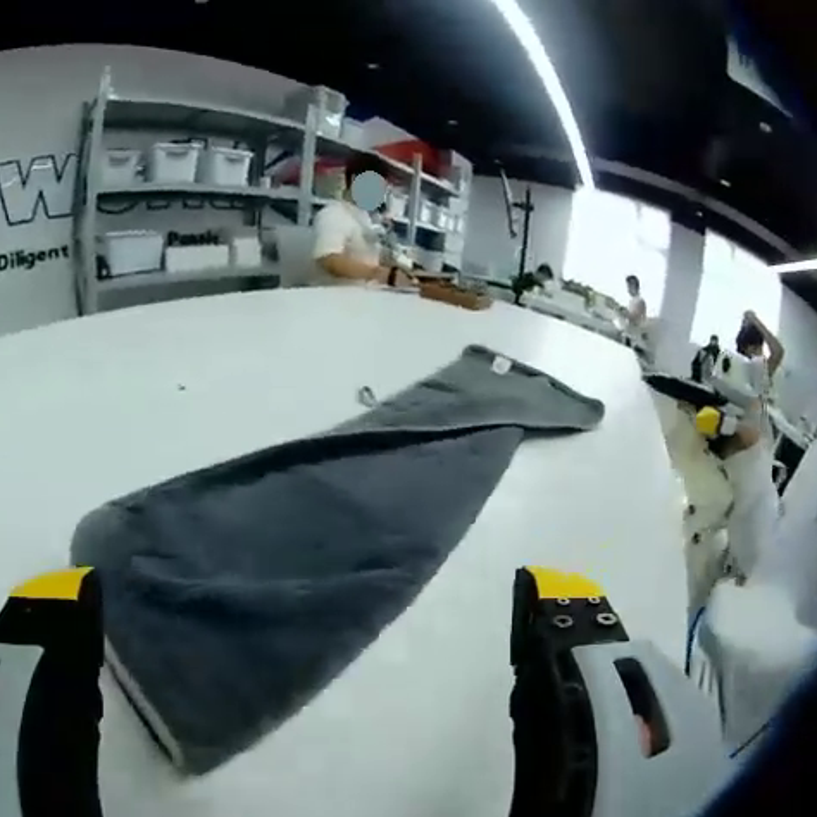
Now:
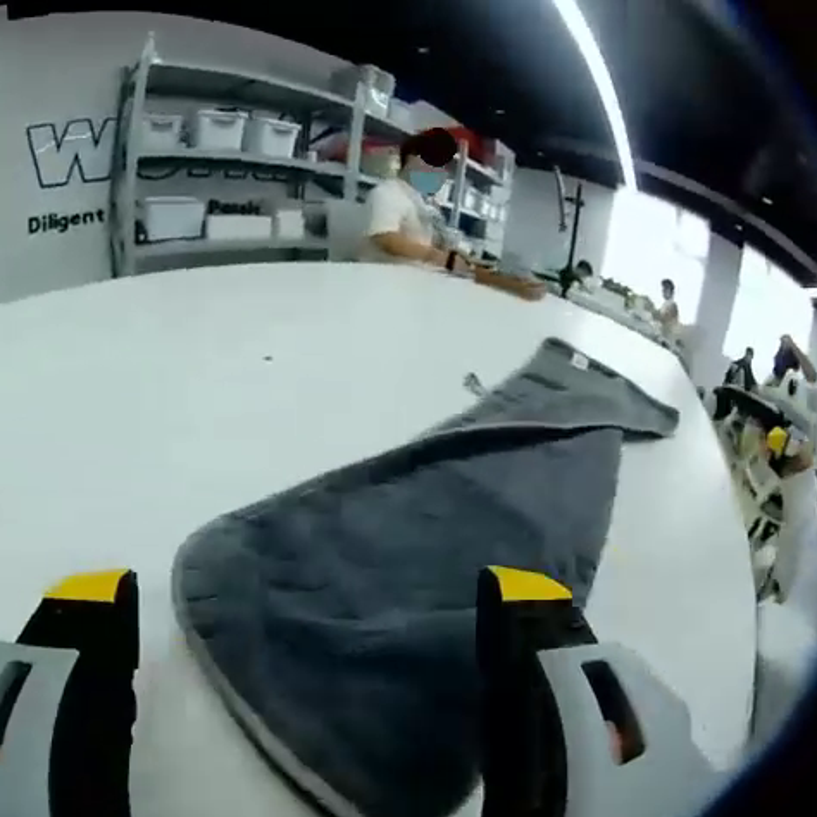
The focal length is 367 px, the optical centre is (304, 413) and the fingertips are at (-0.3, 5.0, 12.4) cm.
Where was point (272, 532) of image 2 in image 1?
[144, 516]
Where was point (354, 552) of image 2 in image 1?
[205, 532]
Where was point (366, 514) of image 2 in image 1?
[218, 504]
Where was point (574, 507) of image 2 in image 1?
[434, 502]
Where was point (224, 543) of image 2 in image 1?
[106, 524]
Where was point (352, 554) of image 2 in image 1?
[205, 532]
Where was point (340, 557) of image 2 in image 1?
[195, 534]
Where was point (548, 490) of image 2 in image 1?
[407, 487]
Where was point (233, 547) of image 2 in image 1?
[112, 527]
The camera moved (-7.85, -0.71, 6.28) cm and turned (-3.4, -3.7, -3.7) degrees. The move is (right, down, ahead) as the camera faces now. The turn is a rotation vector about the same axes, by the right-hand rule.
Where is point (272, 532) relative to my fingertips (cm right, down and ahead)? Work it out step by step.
Same point in image 1: (144, 516)
Lens distortion: too large to triangulate
Estimated depth: about 17.1 cm
Right of the camera: about -1.6 cm
Down from the camera: about 5.8 cm
From the fingertips = (right, down, depth) - fingertips = (-1.6, 5.8, 17.1) - (-0.3, 5.0, 12.4) = (-1.3, 0.8, 4.7) cm
If I closed now, would that point be between the fingertips? no
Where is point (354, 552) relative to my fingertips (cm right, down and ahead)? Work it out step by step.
Same point in image 1: (205, 532)
Lens distortion: too large to triangulate
Estimated depth: about 17.1 cm
Right of the camera: about 2.5 cm
Down from the camera: about 6.9 cm
From the fingertips = (right, down, depth) - fingertips = (2.5, 6.9, 17.1) - (-0.3, 5.0, 12.4) = (2.8, 1.9, 4.7) cm
If I closed now, would that point be between the fingertips? no
